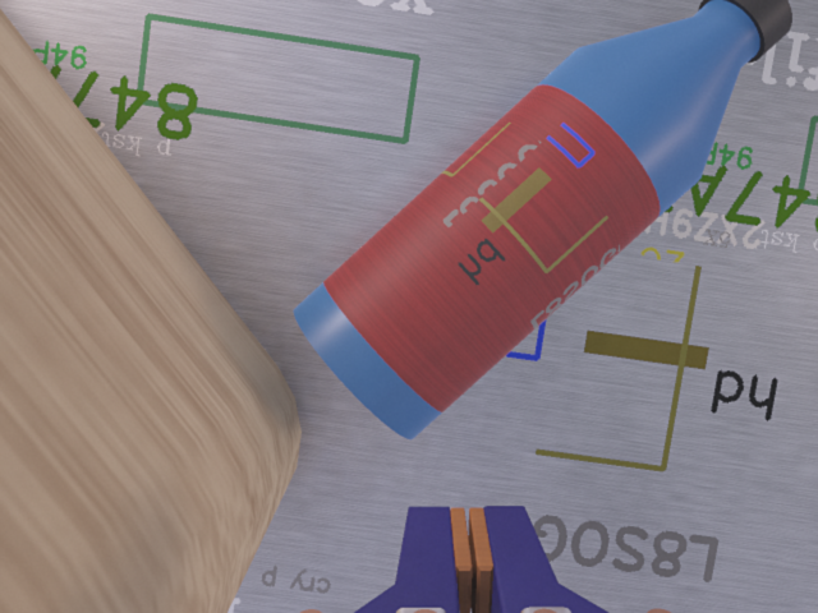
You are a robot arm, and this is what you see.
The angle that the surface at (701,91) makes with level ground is 30 deg.
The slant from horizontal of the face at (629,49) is 48 deg.
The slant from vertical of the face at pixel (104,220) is 0 deg.
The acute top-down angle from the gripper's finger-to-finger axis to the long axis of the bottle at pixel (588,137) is 42 deg.
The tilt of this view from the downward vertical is 4 deg.
